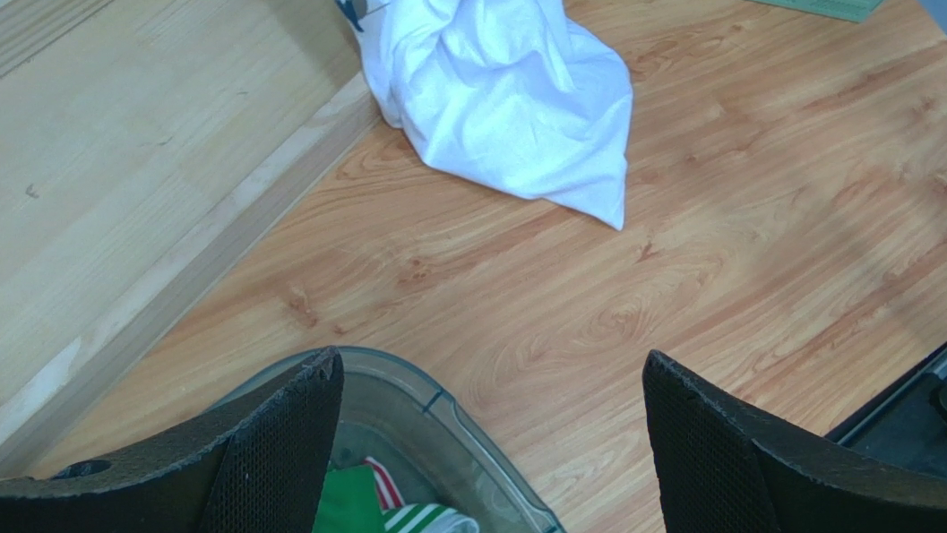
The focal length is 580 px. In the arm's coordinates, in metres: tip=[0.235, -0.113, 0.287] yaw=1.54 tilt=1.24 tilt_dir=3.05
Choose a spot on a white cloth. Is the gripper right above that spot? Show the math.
White cloth: at (500, 85)
Spot straight below the gripper: (425, 451)
Gap right in the image ≈ 0.044 m
Gap up in the image ≈ 0.283 m
Image right, in the arm's axes = (cos(yaw), sin(yaw)) = (cos(1.54), sin(1.54)) = (0.031, 1.000)
Image up, in the arm's axes = (-sin(yaw), cos(yaw)) = (-1.000, 0.031)
Move = gap right × image right + gap up × image up = 0.044 × (0.031, 1.000) + 0.283 × (-1.000, 0.031) = (-0.282, 0.053) m
New position = tip + move = (0.235, -0.113) + (-0.282, 0.053) = (-0.047, -0.060) m
Length of the move = √((-0.282)² + 0.053²) = 0.287 m
Lined up (within 0.02 m)? 0.287 ≥ 0.02, so no
